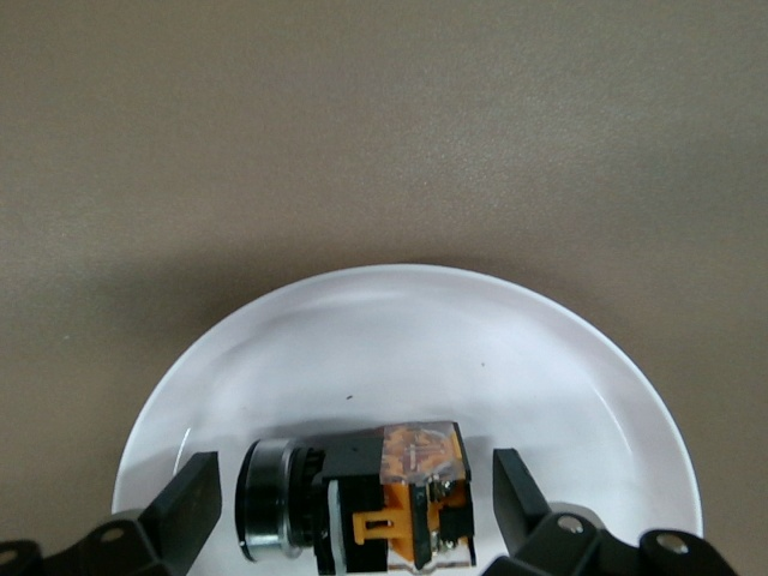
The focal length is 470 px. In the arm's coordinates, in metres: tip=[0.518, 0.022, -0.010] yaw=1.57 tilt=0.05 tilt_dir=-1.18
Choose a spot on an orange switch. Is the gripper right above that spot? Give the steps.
Orange switch: pixel (373, 497)
Where the gripper would land: (355, 458)
Error right in the picture ≈ 0.008 m
Error up in the picture ≈ 0.008 m (measured parallel to the ground, though from here the point appears below the landing spot)
Picture right, in the arm's axes = (cos(yaw), sin(yaw)) = (cos(1.57), sin(1.57)) = (0.001, 1.000)
Picture up, in the arm's axes = (-sin(yaw), cos(yaw)) = (-1.000, 0.001)
Move = error right × picture right + error up × picture up = 0.008 × (0.001, 1.000) + 0.008 × (-1.000, 0.001) = (-0.008, 0.008) m
Goal = tip + move = (0.518, 0.022) + (-0.008, 0.008) = (0.510, 0.030) m
Distance to move = √((-0.008)² + 0.008²) = 0.011 m
Lined up (within 0.02 m)? 0.011 < 0.02, so yes
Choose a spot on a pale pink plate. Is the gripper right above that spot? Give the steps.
Pale pink plate: pixel (408, 337)
Where the gripper would land: (355, 458)
Error right in the picture ≈ 0.018 m
Error up in the picture ≈ 0.046 m
Picture right, in the arm's axes = (cos(yaw), sin(yaw)) = (cos(1.57), sin(1.57)) = (0.001, 1.000)
Picture up, in the arm's axes = (-sin(yaw), cos(yaw)) = (-1.000, 0.001)
Move = error right × picture right + error up × picture up = 0.018 × (0.001, 1.000) + 0.046 × (-1.000, 0.001) = (-0.046, 0.018) m
Goal = tip + move = (0.518, 0.022) + (-0.046, 0.018) = (0.472, 0.040) m
Distance to move = √((-0.046)² + 0.018²) = 0.049 m
Lined up (within 0.02 m)? 0.049 ≥ 0.02, so no
